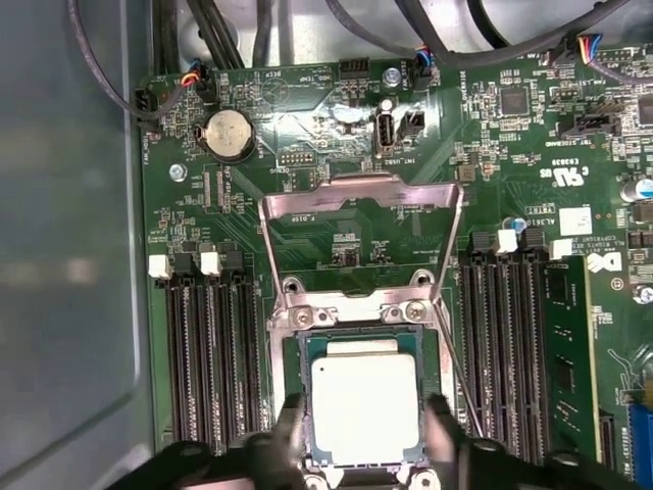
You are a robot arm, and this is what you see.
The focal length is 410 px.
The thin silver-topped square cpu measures 4 cm across.
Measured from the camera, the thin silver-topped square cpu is 16 cm away.
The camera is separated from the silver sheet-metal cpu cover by 11 cm.
